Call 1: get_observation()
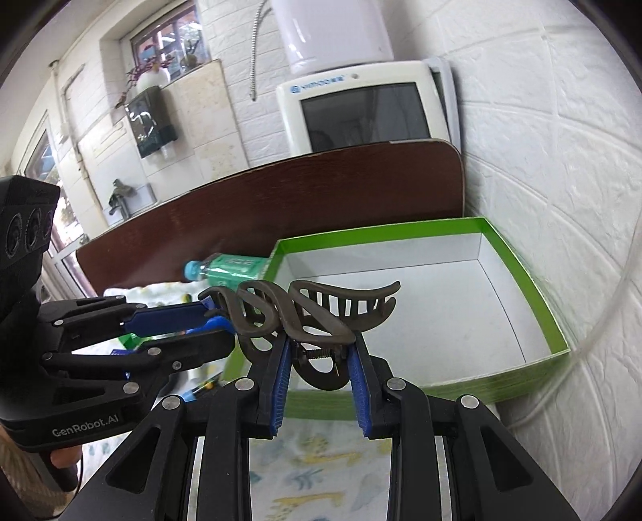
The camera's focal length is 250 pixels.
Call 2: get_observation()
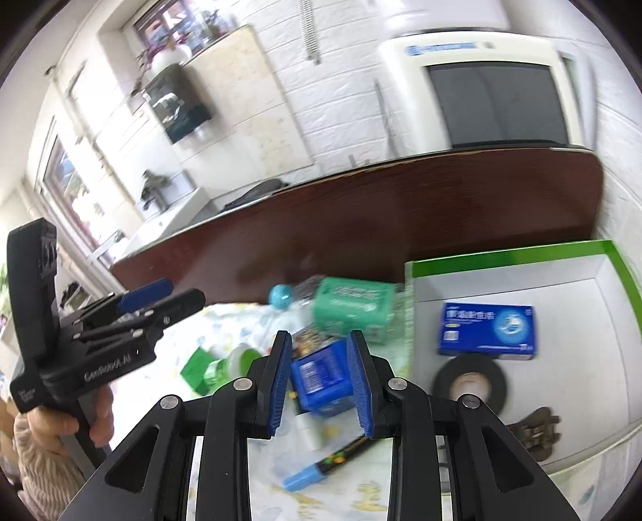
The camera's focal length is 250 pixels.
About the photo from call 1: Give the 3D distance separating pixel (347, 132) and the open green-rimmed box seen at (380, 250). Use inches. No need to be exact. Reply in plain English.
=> Measured point to point, pixel (347, 132) and the open green-rimmed box seen at (380, 250) are 6 inches apart.
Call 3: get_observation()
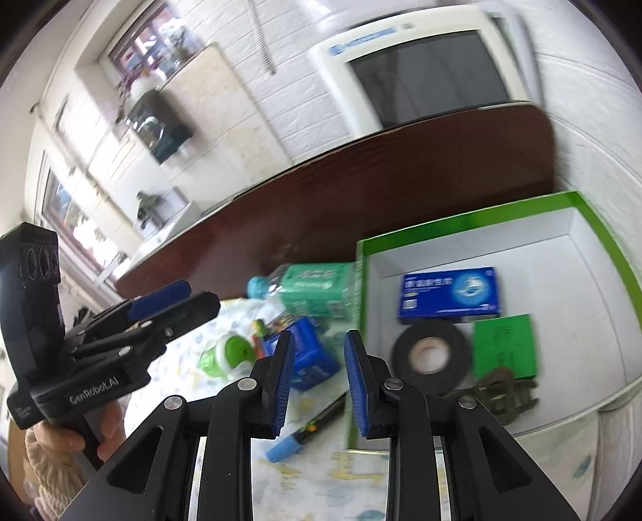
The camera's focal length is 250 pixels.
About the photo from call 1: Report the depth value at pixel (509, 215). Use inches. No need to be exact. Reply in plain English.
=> Relative to the camera, pixel (509, 215) sits at a depth of 8 inches.
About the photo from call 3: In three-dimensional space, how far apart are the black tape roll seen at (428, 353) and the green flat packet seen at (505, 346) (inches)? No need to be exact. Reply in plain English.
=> From the black tape roll seen at (428, 353) to the green flat packet seen at (505, 346) it is 3 inches.
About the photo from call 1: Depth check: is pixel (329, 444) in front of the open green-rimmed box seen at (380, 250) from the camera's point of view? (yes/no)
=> Yes.
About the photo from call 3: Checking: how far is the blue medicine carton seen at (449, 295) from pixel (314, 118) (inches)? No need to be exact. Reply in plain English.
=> The segment joining the blue medicine carton seen at (449, 295) and pixel (314, 118) has a length of 25 inches.
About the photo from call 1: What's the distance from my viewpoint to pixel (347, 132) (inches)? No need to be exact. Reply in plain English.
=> Relative to the camera, pixel (347, 132) sits at a depth of 11 inches.
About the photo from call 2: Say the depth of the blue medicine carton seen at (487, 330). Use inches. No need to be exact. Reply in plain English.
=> The blue medicine carton seen at (487, 330) sits 8 inches from the camera.
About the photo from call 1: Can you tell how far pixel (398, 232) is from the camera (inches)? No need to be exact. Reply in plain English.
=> Measured from the camera, pixel (398, 232) is 11 inches away.
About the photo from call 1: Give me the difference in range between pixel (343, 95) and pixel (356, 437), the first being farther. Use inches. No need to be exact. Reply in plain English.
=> Pixel (343, 95) is farther from the camera than pixel (356, 437) by 3 inches.
